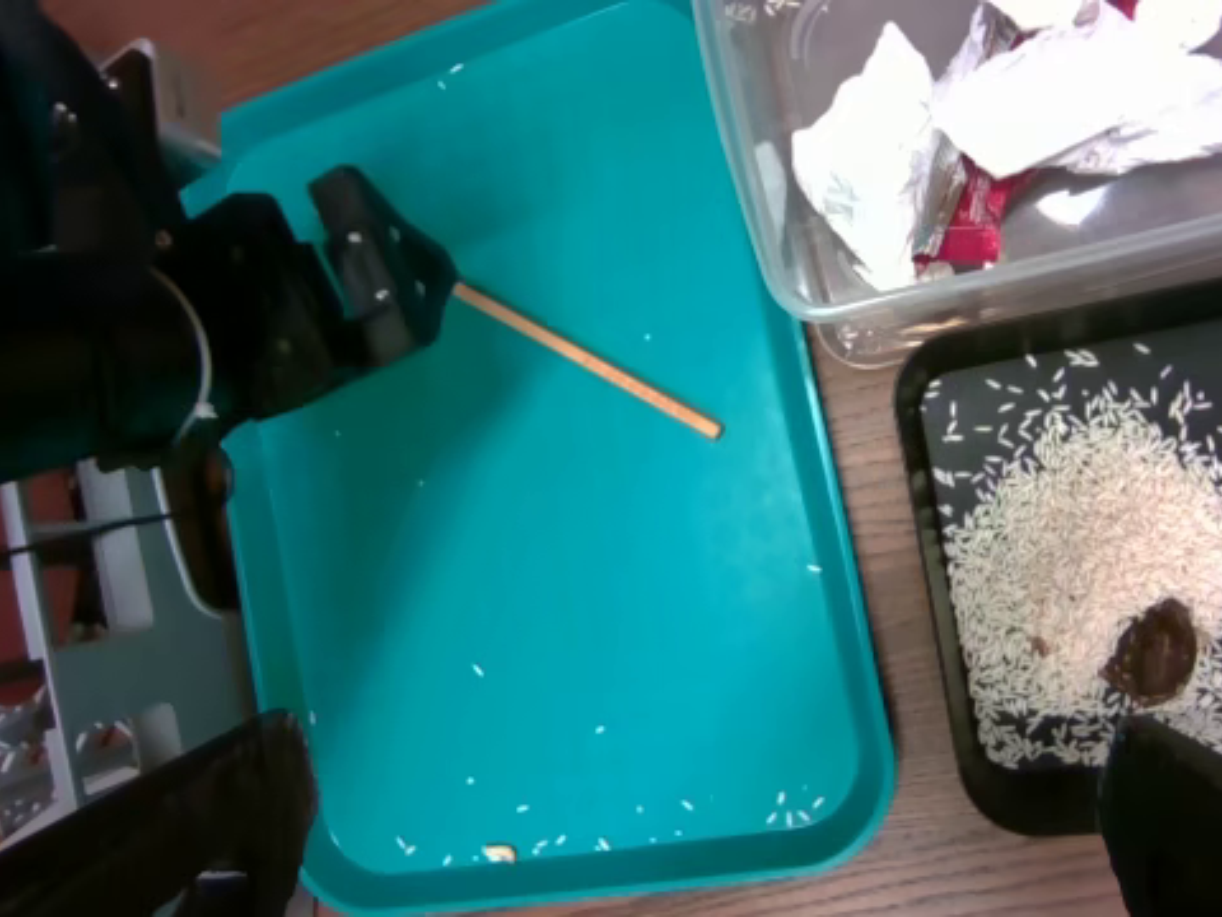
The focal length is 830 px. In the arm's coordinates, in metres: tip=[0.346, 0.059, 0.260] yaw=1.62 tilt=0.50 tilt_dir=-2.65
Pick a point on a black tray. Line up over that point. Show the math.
Black tray: pixel (1215, 327)
Going straight down, the gripper lands at: (847, 555)
Offset right in the picture ≈ 0.142 m
Offset up in the picture ≈ 0.091 m
Picture right, in the arm's axes = (cos(yaw), sin(yaw)) = (cos(1.62), sin(1.62)) = (-0.049, 0.999)
Picture up, in the arm's axes = (-sin(yaw), cos(yaw)) = (-0.999, -0.049)
Move = offset right × picture right + offset up × picture up = 0.142 × (-0.049, 0.999) + 0.091 × (-0.999, -0.049) = (-0.098, 0.137) m
Goal = tip + move = (0.346, 0.059) + (-0.098, 0.137) = (0.248, 0.196) m
Length of the move = √((-0.098)² + 0.137²) = 0.168 m
Lined up before the move (within 0.02 m)? 0.168 ≥ 0.02, so no
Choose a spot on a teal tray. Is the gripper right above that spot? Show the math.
Teal tray: pixel (492, 523)
Going straight down, the gripper lands at: (847, 555)
Offset right in the picture ≈ -0.169 m
Offset up in the picture ≈ 0.009 m
Picture right, in the arm's axes = (cos(yaw), sin(yaw)) = (cos(1.62), sin(1.62)) = (-0.049, 0.999)
Picture up, in the arm's axes = (-sin(yaw), cos(yaw)) = (-0.999, -0.049)
Move = offset right × picture right + offset up × picture up = -0.169 × (-0.049, 0.999) + 0.009 × (-0.999, -0.049) = (-0.001, -0.169) m
Goal = tip + move = (0.346, 0.059) + (-0.001, -0.169) = (0.345, -0.110) m
Length of the move = √((-0.001)² + (-0.169)²) = 0.169 m
Lined up (within 0.02 m)? 0.169 ≥ 0.02, so no
